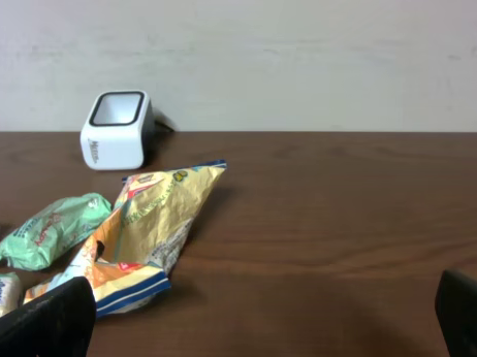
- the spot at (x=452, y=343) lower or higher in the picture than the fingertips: Lower
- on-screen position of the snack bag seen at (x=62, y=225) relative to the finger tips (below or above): Above
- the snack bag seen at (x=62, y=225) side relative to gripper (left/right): Left
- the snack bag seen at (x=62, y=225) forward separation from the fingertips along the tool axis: 0.221 m
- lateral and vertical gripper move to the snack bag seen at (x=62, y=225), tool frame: 0.205 m left, 0.110 m down
